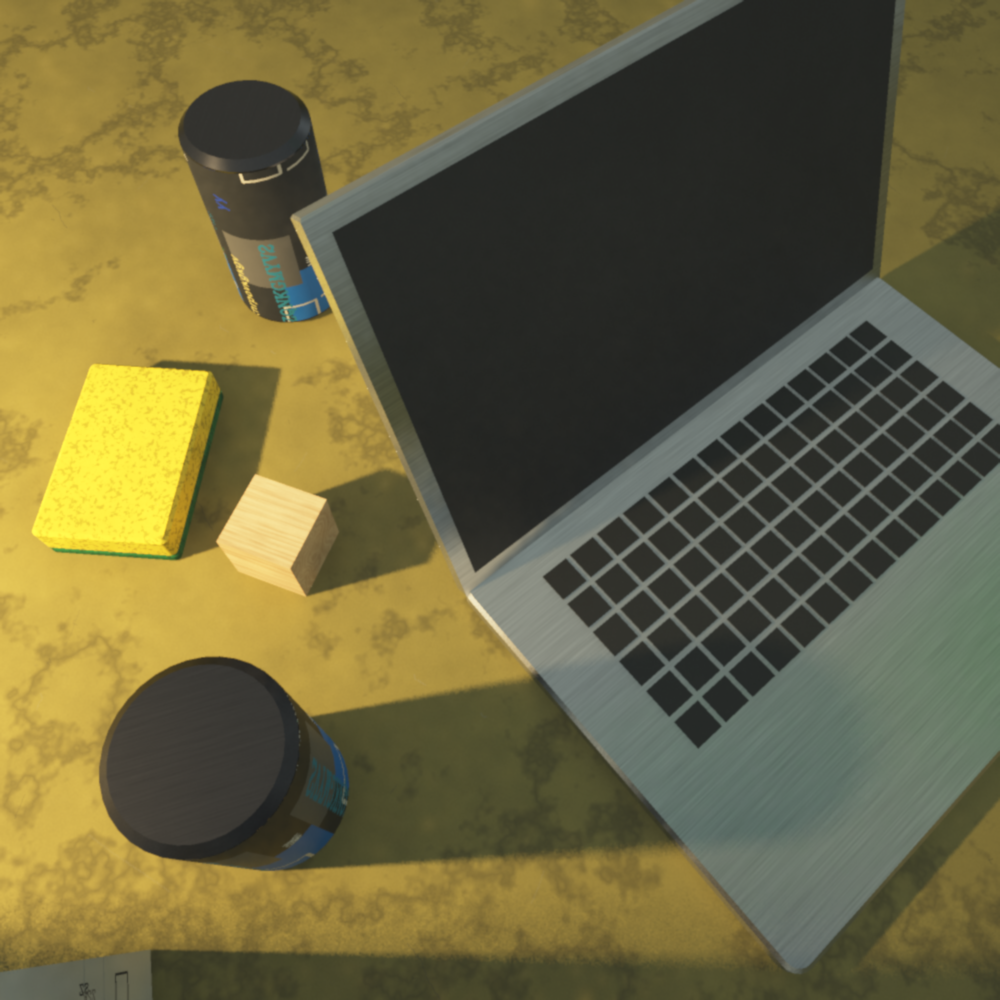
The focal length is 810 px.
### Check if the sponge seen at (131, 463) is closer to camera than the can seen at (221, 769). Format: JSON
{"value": false}

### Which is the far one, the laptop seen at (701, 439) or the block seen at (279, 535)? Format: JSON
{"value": "laptop"}

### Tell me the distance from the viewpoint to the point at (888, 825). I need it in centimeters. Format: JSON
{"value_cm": 36.4}

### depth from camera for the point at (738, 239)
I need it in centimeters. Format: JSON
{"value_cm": 40.9}

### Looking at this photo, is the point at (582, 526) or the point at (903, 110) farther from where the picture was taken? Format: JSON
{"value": "point at (903, 110)"}

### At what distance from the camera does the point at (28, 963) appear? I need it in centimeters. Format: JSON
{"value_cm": 34.4}

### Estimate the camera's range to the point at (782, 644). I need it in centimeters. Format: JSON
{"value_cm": 40.0}

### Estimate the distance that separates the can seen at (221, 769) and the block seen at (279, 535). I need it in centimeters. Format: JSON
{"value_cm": 14.7}

